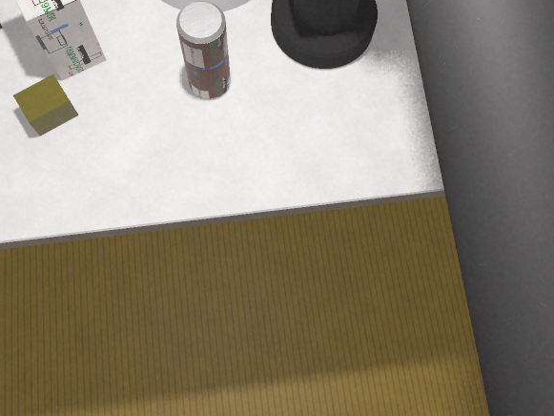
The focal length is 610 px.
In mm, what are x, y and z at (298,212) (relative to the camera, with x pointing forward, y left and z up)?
(751, -27, -5)

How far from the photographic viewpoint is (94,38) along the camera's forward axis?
0.731 metres

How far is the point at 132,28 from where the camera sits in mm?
796

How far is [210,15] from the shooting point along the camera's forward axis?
2.132ft

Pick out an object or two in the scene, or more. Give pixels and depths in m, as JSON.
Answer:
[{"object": "can", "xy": [204, 48], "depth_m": 0.653}, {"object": "box", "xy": [56, 20], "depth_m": 0.670}, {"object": "block", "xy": [46, 105], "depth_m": 0.716}]

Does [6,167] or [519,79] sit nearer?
[519,79]

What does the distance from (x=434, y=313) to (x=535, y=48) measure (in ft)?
4.588

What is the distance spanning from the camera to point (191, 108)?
76.4 centimetres

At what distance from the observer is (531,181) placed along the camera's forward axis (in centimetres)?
26.4

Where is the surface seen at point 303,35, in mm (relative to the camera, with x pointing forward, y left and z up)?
(760, -33, 215)

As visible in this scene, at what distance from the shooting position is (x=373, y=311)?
5.224 ft

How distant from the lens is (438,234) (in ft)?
5.447

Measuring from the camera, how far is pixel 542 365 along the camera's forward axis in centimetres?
25.4

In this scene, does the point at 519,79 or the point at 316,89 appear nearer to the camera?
the point at 519,79

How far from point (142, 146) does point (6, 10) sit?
0.887 ft

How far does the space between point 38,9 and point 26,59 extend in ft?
0.469

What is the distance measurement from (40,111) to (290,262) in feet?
3.270

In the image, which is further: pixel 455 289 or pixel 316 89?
pixel 455 289
